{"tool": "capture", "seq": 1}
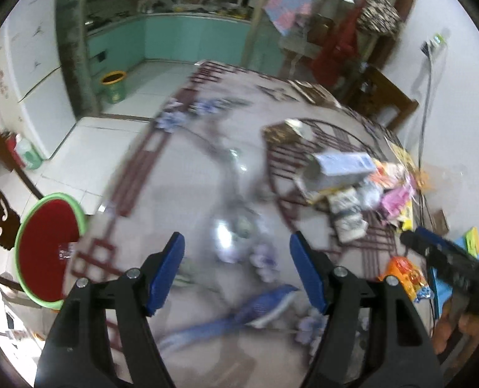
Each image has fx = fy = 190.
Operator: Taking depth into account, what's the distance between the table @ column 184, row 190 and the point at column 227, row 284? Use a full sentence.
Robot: The distance separating the table @ column 184, row 190 and the point at column 227, row 284 is roughly 145 mm.
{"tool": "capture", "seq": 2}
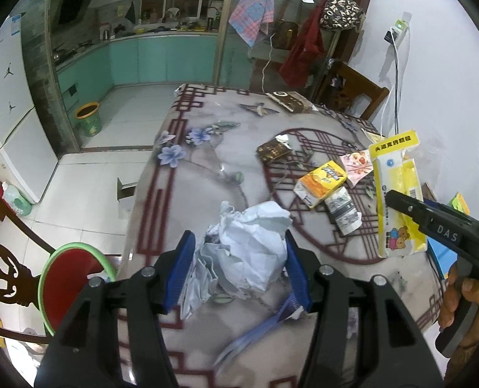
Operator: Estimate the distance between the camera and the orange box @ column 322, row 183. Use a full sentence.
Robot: Relative to the camera, the orange box @ column 322, row 183 sits at a depth of 354 mm.
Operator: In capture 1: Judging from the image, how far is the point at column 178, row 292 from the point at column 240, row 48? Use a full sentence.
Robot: The point at column 178, row 292 and the point at column 240, row 48 sit about 2561 mm from each other.
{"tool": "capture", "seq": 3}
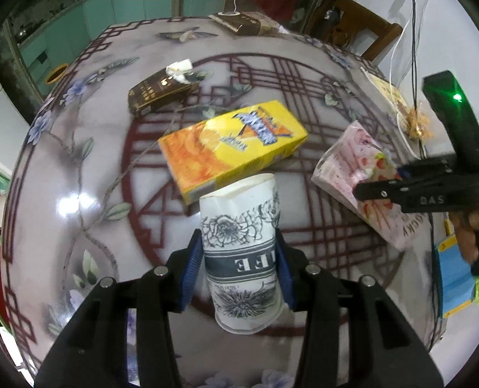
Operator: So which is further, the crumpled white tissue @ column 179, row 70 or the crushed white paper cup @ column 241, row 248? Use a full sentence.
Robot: Of the crumpled white tissue @ column 179, row 70 and the crushed white paper cup @ column 241, row 248, the more distant from the viewpoint is the crumpled white tissue.
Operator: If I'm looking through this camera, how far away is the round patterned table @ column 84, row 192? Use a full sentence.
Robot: Along the camera's viewing axis, the round patterned table @ column 84, row 192 is 152 mm out.
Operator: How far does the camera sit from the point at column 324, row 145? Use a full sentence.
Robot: The distance from the camera to the point at column 324, row 145 is 227 mm.
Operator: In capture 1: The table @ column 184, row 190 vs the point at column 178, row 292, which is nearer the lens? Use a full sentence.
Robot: Of the table @ column 184, row 190 and the point at column 178, row 292, the camera is closer to the point at column 178, row 292.
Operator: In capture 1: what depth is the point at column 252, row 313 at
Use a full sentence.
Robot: The estimated depth of the point at column 252, row 313 from the camera is 201 mm.
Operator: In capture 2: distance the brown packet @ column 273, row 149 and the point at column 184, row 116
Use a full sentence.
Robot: The distance from the brown packet @ column 273, row 149 to the point at column 184, row 116 is 256 mm.
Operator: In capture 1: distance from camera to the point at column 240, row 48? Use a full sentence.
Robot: Looking through the camera, the point at column 240, row 48 is about 1877 mm away.
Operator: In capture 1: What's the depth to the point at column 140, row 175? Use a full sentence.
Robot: The distance between the camera and the point at column 140, row 175 comes out to 266 mm.
